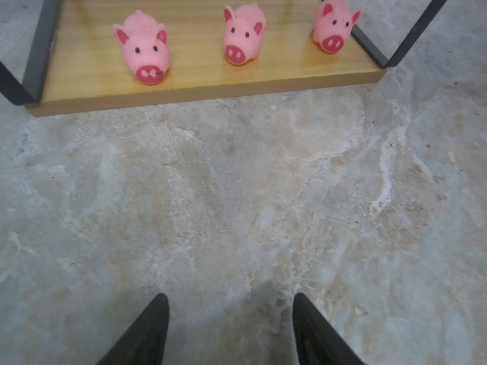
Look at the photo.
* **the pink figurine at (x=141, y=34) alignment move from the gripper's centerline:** left 6 cm; up 11 cm
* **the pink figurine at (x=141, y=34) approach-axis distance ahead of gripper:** 10 cm
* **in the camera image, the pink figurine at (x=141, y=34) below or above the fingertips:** above
